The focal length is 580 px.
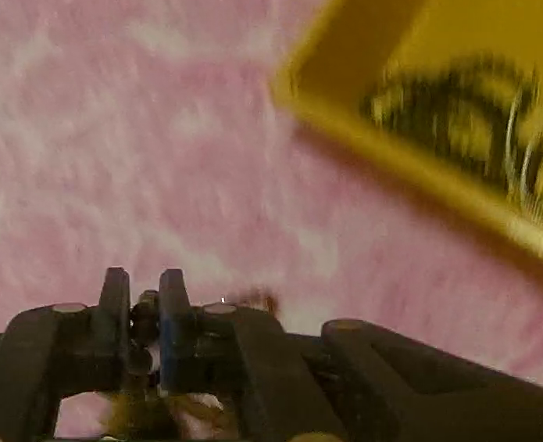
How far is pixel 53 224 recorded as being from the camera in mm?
370

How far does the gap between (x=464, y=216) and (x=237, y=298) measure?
13.5cm

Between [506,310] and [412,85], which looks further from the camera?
[412,85]

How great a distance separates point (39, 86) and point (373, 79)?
0.30 m

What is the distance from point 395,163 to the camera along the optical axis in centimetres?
29.7

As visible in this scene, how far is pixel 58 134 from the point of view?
0.44 meters

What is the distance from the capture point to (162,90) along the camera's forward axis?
45.0cm

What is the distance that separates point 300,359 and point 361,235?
0.24m

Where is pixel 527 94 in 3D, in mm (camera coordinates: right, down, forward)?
(163, -71, 333)

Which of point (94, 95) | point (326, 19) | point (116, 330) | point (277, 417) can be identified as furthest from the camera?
point (94, 95)

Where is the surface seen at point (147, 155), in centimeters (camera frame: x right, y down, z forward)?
(-8.7, -4.6, 40.2)

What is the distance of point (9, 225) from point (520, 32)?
37.5 cm

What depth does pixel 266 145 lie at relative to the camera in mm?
385

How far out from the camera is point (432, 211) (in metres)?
0.33

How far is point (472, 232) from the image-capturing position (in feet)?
1.03

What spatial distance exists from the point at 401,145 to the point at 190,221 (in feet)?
0.45

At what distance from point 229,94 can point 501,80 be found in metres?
0.20

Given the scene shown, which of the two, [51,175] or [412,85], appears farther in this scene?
[51,175]

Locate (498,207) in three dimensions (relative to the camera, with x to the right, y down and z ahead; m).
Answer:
(0.109, -0.003, 0.264)

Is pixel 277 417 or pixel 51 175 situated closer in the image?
pixel 277 417

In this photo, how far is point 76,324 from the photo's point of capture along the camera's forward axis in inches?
3.95

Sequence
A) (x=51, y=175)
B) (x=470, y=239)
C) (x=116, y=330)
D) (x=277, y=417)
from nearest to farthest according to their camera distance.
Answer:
(x=277, y=417), (x=116, y=330), (x=470, y=239), (x=51, y=175)

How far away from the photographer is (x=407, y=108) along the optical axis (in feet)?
1.20
